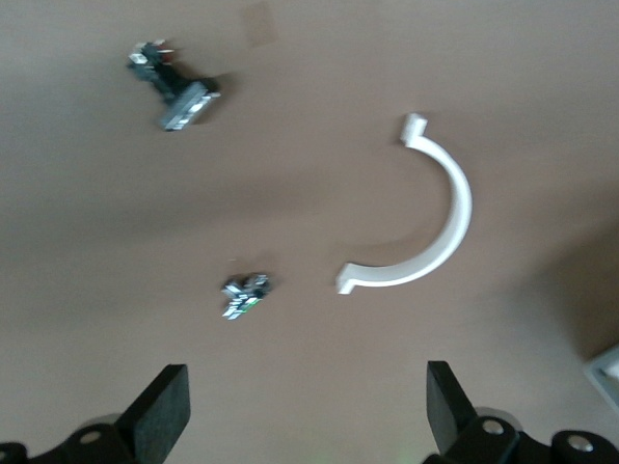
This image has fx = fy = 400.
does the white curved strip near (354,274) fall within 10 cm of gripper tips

Nope

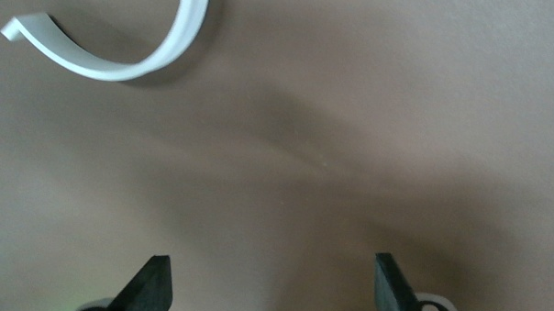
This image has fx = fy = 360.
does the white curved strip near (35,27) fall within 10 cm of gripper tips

Nope

